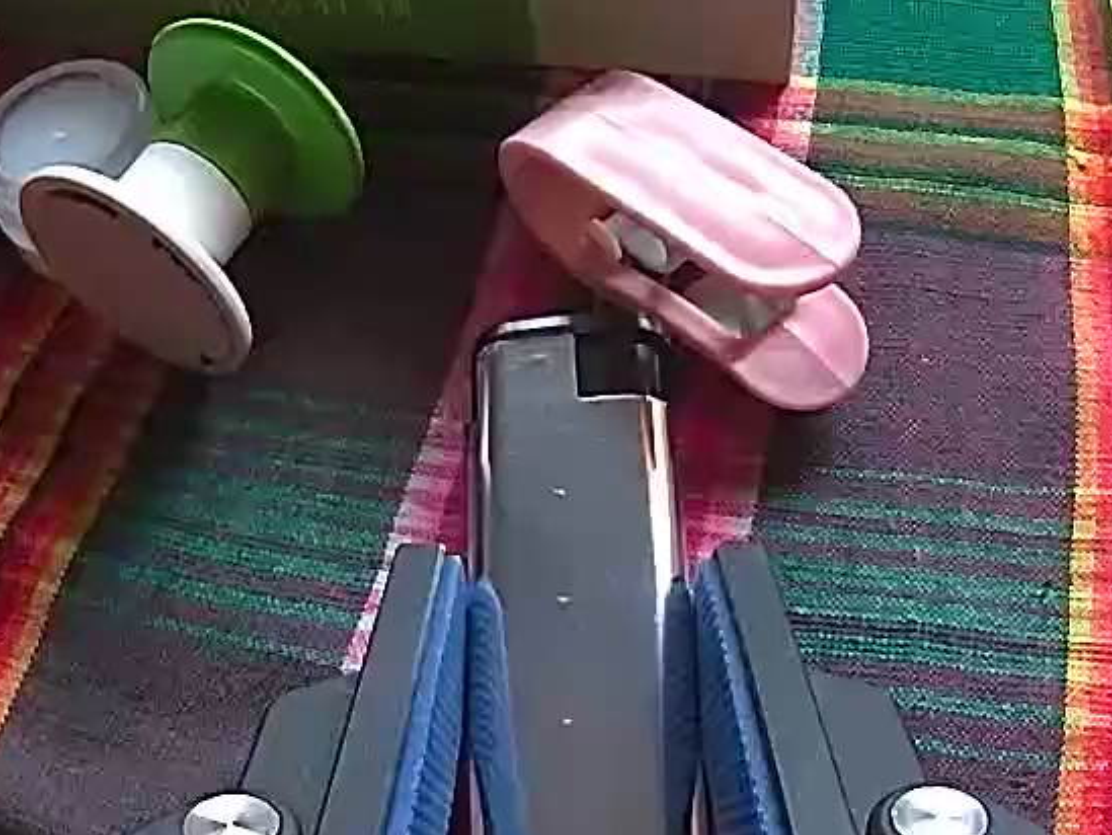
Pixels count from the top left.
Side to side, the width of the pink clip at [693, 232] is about 2.5 cm.
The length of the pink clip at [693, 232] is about 4.7 cm.
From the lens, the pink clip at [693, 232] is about 13.2 cm away.
